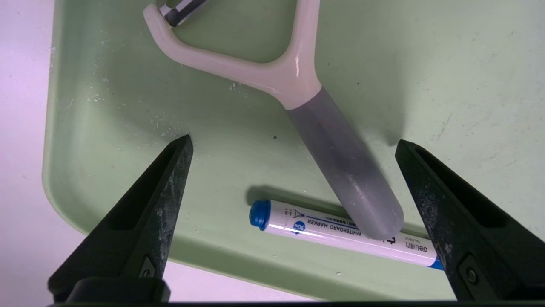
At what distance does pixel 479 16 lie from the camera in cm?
10.6

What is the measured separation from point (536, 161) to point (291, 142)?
0.130 meters

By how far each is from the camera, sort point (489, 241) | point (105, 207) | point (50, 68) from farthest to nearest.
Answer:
point (105, 207) → point (50, 68) → point (489, 241)

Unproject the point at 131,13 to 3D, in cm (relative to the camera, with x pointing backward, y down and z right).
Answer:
(-10.0, -5.2, -5.2)

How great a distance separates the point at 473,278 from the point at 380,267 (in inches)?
4.48

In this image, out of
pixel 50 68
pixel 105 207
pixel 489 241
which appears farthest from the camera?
pixel 105 207

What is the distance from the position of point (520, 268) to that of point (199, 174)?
12.0 cm

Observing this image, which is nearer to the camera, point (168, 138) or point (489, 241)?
point (489, 241)

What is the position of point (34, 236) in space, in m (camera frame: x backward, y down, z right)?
(-0.155, 0.046, -0.136)

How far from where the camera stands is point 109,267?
0.206 feet

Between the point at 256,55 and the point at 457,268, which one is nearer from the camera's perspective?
the point at 457,268

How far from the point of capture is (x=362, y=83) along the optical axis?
0.386 ft

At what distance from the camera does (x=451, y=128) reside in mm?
130

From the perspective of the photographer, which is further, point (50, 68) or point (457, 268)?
point (50, 68)

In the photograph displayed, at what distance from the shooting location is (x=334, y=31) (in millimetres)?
107

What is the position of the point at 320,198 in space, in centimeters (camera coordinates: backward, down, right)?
(-14.8, 2.3, 2.6)

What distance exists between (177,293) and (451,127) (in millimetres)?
193

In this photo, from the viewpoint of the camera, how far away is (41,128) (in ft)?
0.402

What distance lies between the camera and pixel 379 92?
0.393 ft

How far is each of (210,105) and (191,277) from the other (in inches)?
4.72

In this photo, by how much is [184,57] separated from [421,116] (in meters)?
0.107

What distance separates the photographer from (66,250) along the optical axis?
0.162m

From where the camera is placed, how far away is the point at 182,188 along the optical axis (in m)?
0.111
